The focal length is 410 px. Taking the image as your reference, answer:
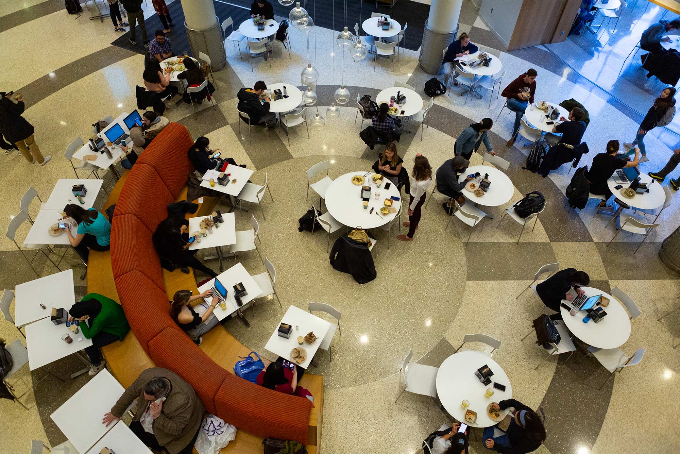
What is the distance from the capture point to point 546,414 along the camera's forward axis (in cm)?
562

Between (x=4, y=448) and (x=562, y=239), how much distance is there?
914 centimetres

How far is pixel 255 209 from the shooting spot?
7914 millimetres

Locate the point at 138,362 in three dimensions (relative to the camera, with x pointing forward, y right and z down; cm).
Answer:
(550, -272, 183)

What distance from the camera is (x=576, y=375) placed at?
235 inches

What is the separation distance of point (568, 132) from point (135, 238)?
7.98 meters

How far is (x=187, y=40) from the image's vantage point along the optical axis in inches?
472

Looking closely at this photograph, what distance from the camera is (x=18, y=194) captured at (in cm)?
798

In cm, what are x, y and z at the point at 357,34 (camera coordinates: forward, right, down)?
(920, 39, -435)

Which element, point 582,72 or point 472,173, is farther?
point 582,72

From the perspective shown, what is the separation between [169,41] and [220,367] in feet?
30.1

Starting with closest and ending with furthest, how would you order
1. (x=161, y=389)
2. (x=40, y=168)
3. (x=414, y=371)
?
(x=161, y=389) → (x=414, y=371) → (x=40, y=168)

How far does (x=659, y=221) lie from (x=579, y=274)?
3618mm

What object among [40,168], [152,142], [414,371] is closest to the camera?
[414,371]

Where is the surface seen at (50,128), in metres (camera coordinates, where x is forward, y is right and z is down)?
(9.30, -6.60, -2.24)

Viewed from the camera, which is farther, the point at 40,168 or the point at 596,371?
the point at 40,168

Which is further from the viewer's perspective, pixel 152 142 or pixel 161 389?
pixel 152 142

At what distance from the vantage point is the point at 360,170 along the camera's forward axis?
8633 millimetres

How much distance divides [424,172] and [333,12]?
31.3 ft

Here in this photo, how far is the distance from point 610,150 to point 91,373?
917cm

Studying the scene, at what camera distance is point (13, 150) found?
8.76 meters

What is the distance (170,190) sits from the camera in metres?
7.28

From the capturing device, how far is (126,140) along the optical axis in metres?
8.05
